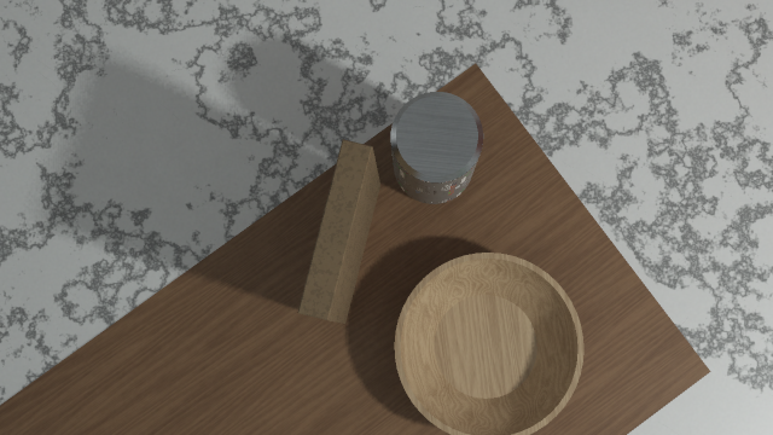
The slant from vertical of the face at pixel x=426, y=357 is 43 deg.
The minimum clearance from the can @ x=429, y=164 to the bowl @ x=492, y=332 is 48 mm.
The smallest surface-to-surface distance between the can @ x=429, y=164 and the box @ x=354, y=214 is 14 mm.
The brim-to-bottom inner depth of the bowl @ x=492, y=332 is 35 mm.
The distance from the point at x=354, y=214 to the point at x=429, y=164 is 79 mm.
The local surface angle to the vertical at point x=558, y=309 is 33 deg.
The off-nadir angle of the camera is 7 deg.
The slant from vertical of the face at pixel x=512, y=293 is 43 deg.
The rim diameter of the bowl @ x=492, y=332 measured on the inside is 137 mm.
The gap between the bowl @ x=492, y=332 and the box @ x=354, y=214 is 41 mm.
